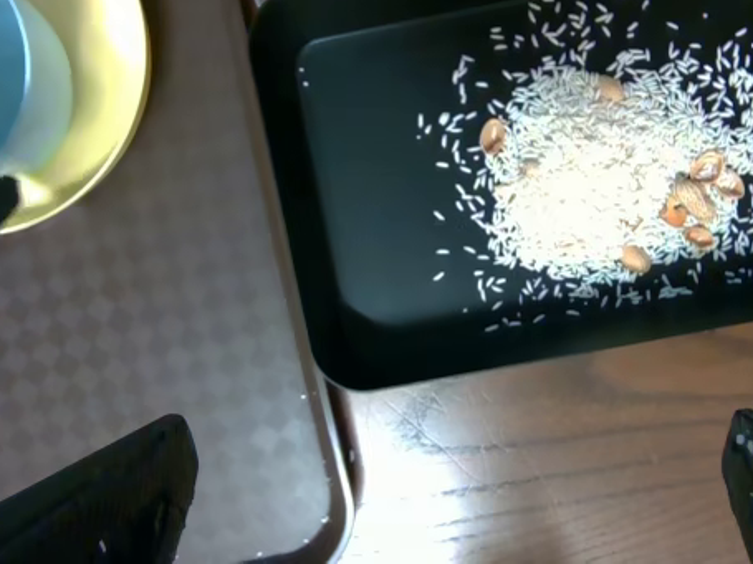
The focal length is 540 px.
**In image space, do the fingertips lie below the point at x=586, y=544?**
No.

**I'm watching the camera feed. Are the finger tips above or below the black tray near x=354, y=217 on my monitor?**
The finger tips appear below the black tray near x=354, y=217 in the camera image.

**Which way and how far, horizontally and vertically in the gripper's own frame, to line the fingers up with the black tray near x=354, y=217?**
Move 51 millimeters left and 24 millimeters down.

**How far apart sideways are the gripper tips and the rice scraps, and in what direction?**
78 millimeters right, approximately.

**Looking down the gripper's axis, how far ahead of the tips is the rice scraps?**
Approximately 196 millimeters.

